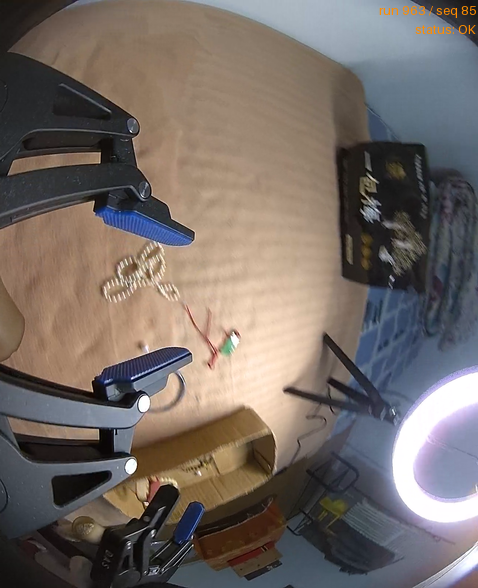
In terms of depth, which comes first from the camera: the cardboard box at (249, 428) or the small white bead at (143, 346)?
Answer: When the cardboard box at (249, 428) and the small white bead at (143, 346) are compared by distance to the camera, the closer is the small white bead.
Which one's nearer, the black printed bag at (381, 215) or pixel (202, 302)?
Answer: Comparing the black printed bag at (381, 215) with pixel (202, 302), the nearer to the camera is pixel (202, 302).
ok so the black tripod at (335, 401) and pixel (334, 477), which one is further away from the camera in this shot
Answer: Of the black tripod at (335, 401) and pixel (334, 477), the more remote from the camera is pixel (334, 477).
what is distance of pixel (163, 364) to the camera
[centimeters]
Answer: From the lens, pixel (163, 364) is about 9.1 centimeters away.
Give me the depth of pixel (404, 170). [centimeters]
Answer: From the lens, pixel (404, 170) is about 23.2 centimeters away.
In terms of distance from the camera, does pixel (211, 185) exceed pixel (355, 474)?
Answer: no
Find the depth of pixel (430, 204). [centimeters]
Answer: From the viewpoint of this photo, pixel (430, 204) is 22.3 centimeters away.
